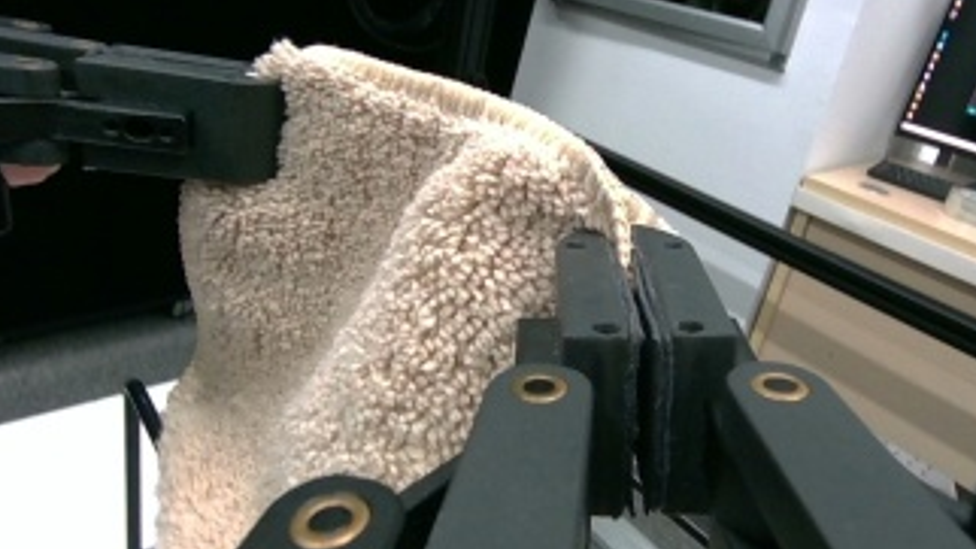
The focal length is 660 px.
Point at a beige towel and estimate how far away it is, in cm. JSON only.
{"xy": [313, 310], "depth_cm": 15.9}
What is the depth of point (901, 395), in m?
1.217
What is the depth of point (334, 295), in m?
0.157
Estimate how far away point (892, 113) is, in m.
1.466
